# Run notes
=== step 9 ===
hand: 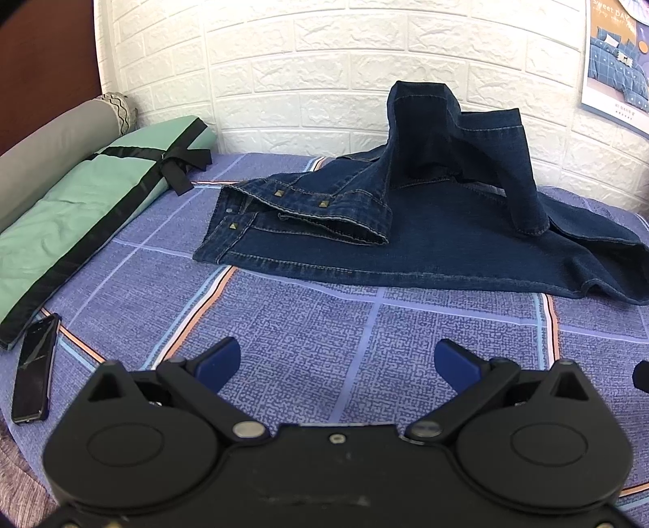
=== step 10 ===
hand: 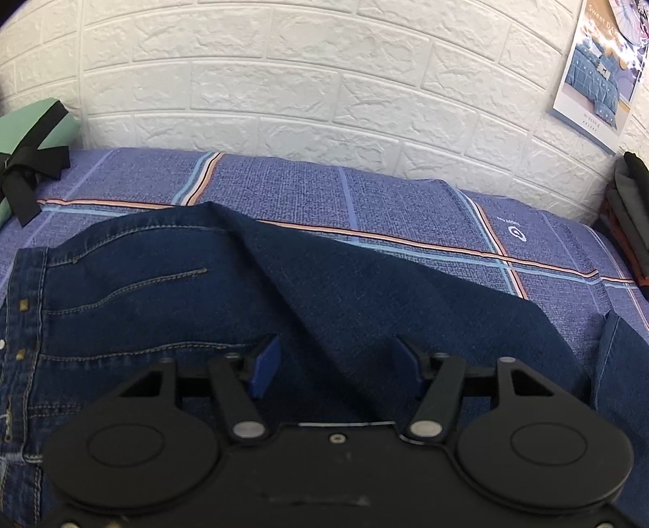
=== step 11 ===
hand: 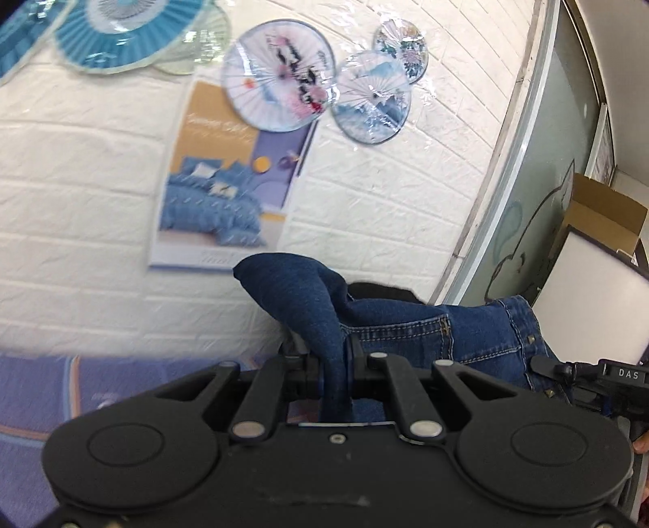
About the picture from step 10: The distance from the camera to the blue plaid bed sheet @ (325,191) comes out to 0.31 meters.
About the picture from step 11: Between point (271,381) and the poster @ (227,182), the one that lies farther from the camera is the poster @ (227,182).
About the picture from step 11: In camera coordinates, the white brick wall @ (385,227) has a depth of 0.64 meters.
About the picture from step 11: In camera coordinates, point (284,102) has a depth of 0.41 meters.
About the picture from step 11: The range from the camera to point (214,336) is 0.51 meters.
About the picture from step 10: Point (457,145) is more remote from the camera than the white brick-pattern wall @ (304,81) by 0.06 meters.
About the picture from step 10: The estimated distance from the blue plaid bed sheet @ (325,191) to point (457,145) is 0.24 meters.
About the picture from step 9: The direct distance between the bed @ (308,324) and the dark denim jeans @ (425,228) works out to 0.18 meters.
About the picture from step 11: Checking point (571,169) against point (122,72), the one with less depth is point (122,72).
